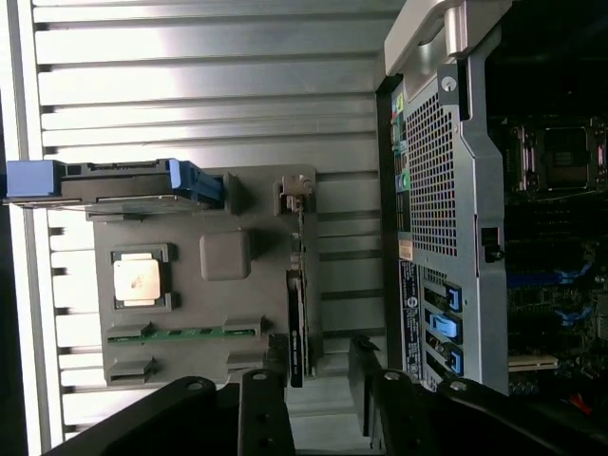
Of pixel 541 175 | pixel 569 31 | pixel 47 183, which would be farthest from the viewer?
pixel 541 175

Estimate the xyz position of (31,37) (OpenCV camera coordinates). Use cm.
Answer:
(-26.8, -19.2, 36.5)

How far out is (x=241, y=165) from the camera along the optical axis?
372 mm

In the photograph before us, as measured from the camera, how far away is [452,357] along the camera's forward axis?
244mm

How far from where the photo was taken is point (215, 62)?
1.212 ft

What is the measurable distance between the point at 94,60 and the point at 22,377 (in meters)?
0.328

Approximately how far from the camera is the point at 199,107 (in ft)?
1.215

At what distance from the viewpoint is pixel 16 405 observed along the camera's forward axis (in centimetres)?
37.6

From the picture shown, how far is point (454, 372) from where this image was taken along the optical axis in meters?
0.247

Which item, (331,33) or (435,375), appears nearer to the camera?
(435,375)

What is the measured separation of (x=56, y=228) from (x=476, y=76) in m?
0.392

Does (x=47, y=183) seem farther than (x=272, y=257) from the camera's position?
No

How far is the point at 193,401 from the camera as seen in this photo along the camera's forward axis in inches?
3.70

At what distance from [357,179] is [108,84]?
26.5 centimetres

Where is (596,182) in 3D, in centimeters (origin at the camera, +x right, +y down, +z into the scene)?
(28.5, -4.8, 36.0)

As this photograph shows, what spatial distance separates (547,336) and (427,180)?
22.3 cm

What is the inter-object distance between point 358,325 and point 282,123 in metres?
0.218

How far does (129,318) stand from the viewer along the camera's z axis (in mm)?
361

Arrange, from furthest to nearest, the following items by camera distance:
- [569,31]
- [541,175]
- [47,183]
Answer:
[541,175], [569,31], [47,183]

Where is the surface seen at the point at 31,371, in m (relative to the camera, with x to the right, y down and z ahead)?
(-0.274, 0.141, 0.374)

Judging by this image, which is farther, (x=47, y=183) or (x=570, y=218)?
(x=570, y=218)

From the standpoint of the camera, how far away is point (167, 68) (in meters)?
0.368

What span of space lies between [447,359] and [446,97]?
17.0cm
